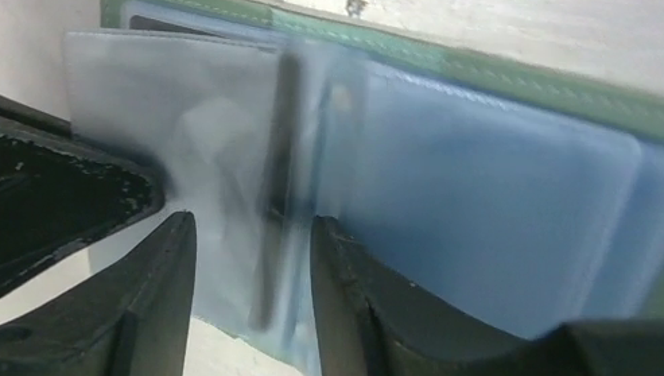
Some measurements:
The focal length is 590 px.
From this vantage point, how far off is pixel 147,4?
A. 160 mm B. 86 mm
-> A
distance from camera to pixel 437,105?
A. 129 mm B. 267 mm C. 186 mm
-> A
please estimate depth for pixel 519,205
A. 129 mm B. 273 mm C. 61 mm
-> A
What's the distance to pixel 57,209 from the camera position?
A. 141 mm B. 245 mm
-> A
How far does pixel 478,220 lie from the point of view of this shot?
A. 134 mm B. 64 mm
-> A
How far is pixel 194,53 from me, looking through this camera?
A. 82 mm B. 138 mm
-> B
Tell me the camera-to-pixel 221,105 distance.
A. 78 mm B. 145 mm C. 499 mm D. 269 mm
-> B
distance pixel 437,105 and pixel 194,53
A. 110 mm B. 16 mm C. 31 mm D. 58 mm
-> D
